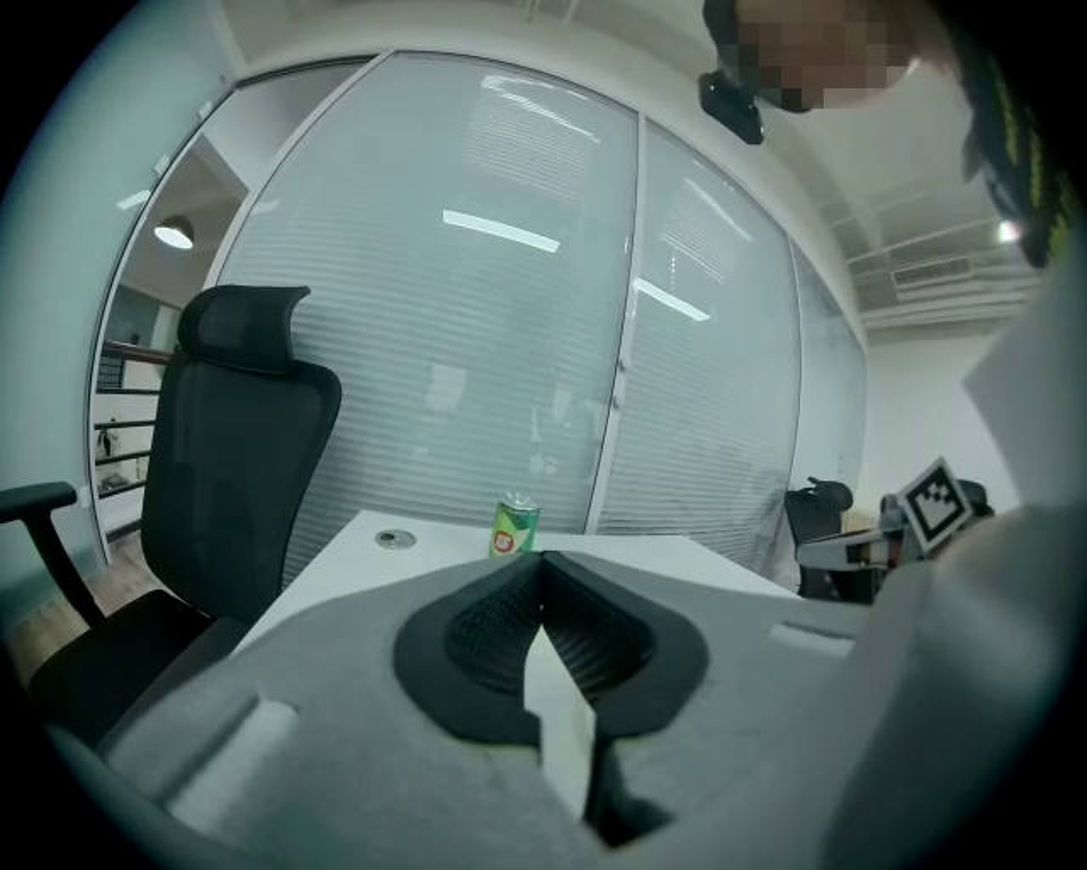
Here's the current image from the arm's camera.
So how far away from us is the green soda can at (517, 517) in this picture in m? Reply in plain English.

Looks like 0.351 meters.

